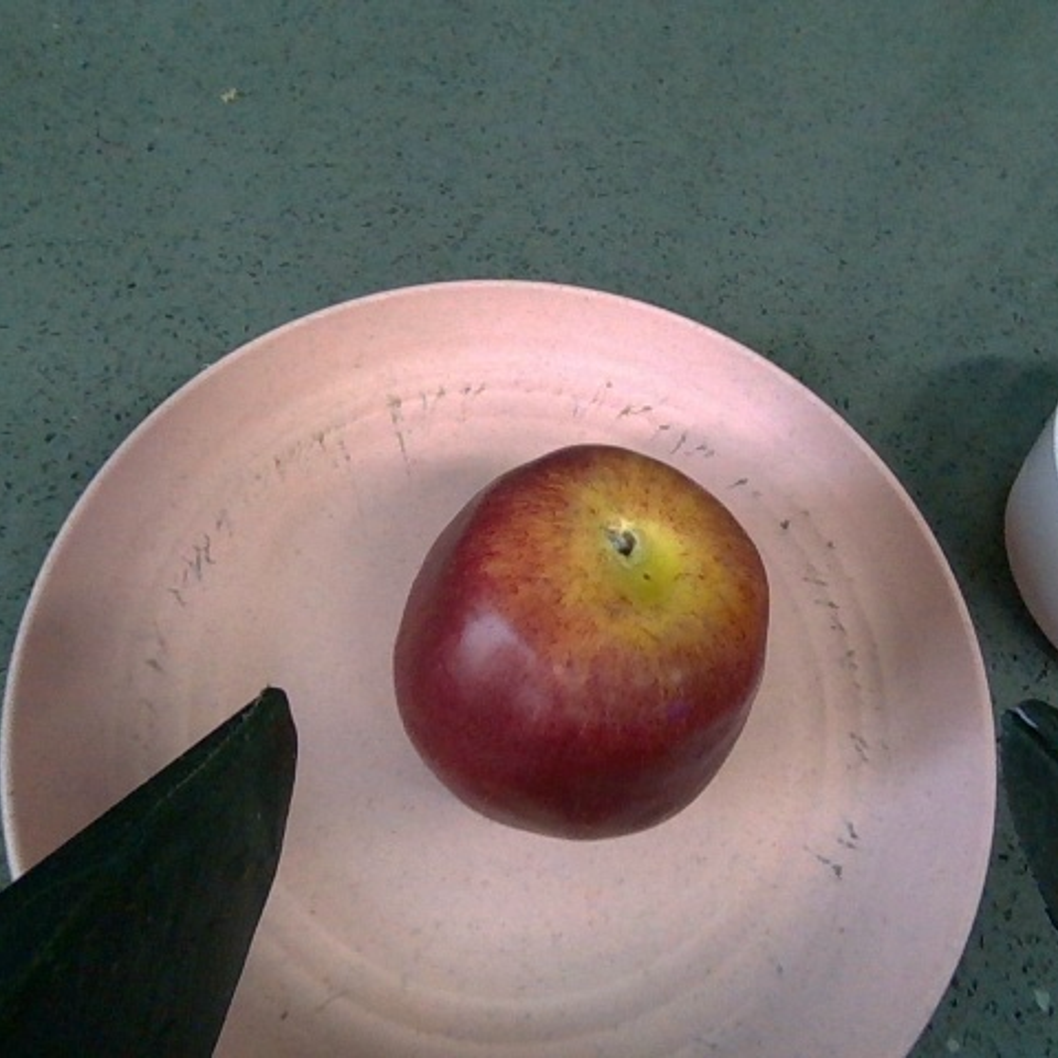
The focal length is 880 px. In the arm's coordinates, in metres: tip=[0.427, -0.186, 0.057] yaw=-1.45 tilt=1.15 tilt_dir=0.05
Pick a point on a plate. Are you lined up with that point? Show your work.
Plate: at (241, 552)
Spot straight below the gripper: (510, 934)
Gap right in the image: about -0.076 m
Gap up in the image: about 0.089 m
Image right, in the arm's axes = (cos(yaw), sin(yaw)) = (cos(-1.45), sin(-1.45)) = (0.121, -0.993)
Image up, in the arm's axes = (-sin(yaw), cos(yaw)) = (0.993, 0.121)
Move = gap right * image right + gap up * image up = -0.076 * (0.121, -0.993) + 0.089 * (0.993, 0.121) = (0.079, 0.086) m
Goal = tip + move = (0.427, -0.186) + (0.079, 0.086) = (0.506, -0.100) m
Distance to move = sqrt(0.079^2 + 0.086^2) = 0.117 m
Lined up (within 0.02 m)? 0.117 >= 0.02, so no
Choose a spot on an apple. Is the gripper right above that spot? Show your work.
Apple: at (585, 633)
Spot straight below the gripper: (510, 934)
Gap right in the image: about 0.002 m
Gap up in the image: about 0.035 m
Image right, in the arm's axes = (cos(yaw), sin(yaw)) = (cos(-1.45), sin(-1.45)) = (0.121, -0.993)
Image up, in the arm's axes = (-sin(yaw), cos(yaw)) = (0.993, 0.121)
Move = gap right * image right + gap up * image up = 0.002 * (0.121, -0.993) + 0.035 * (0.993, 0.121) = (0.035, 0.002) m
Goal = tip + move = (0.427, -0.186) + (0.035, 0.002) = (0.462, -0.184) m
Distance to move = sqrt(0.035^2 + 0.002^2) = 0.035 m
Lined up (within 0.02 m)? 0.035 >= 0.02, so no
